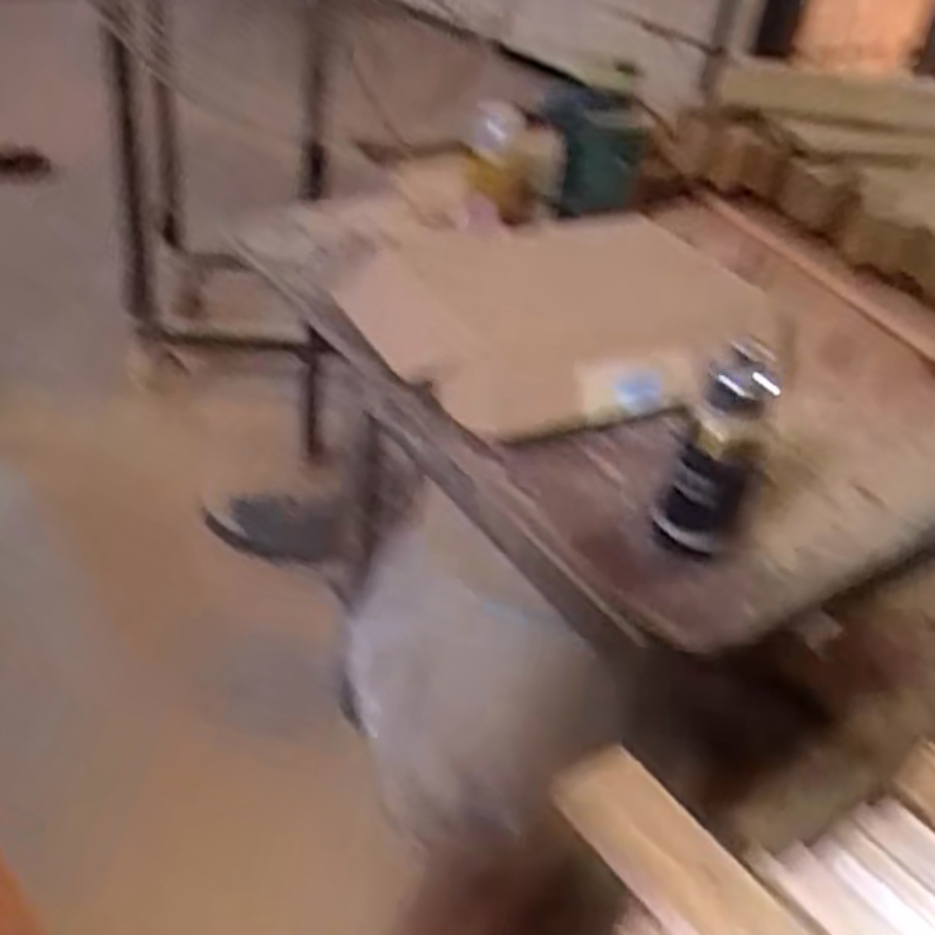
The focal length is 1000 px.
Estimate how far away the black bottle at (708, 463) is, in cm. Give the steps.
Edges: (766, 348), (680, 553)
Real size: about 18.2 cm
Size in pixels = sqrt((766 - 680)^2 + (553 - 348)^2) = 222 px
Distance from the camera = focal length * real size / size in pixels = 1000 * 18.2 / 222 = 82.0 cm
